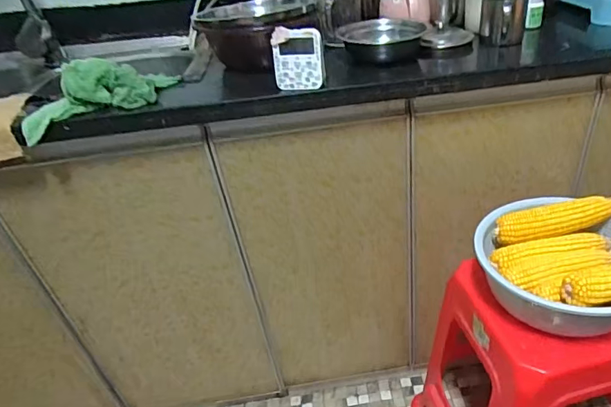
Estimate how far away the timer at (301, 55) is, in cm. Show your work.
Opposite edges: (298, 28), (298, 92)
True size ≈ 9.6 cm
Apparent size = 92 - 28 = 64 px
Focal length ≈ 470 px
Depth = focal length × true size / apparent size = 470 × 9.6 / 64 = 70.5 cm
